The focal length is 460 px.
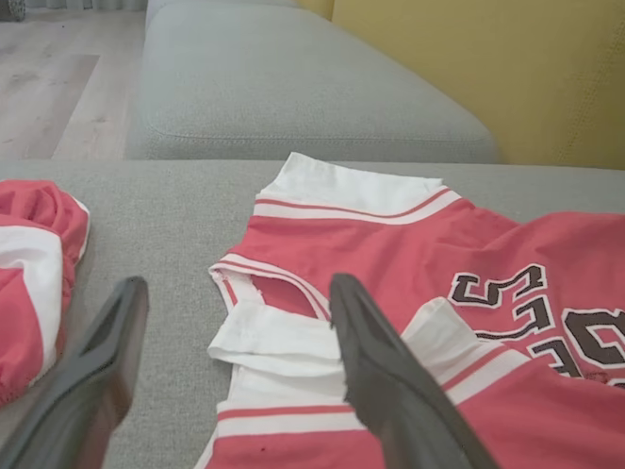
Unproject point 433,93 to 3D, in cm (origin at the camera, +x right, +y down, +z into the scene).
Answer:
(20.4, -24.3, 84.5)

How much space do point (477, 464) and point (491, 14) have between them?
0.920m

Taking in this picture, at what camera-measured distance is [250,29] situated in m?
1.062

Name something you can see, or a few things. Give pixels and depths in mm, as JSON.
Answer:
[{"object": "yellow backrest", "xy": [573, 13], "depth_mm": 692}]

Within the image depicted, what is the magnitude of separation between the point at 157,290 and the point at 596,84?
0.669 meters

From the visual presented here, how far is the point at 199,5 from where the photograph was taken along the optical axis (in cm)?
132.5

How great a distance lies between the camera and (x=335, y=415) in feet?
0.667

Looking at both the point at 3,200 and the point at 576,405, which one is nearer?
the point at 576,405

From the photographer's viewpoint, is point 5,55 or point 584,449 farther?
point 5,55

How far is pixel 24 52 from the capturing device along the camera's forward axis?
2.058 m

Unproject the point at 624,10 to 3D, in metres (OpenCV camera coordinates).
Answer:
(0.389, -0.281, 0.640)

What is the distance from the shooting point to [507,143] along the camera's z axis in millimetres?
804

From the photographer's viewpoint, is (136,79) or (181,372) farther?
(136,79)

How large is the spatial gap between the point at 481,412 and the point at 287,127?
497 millimetres

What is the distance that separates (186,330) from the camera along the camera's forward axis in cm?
25.2

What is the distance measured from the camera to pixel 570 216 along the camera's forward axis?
0.359 meters

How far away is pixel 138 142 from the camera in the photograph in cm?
63.4

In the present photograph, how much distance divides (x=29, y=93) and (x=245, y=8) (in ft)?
3.029
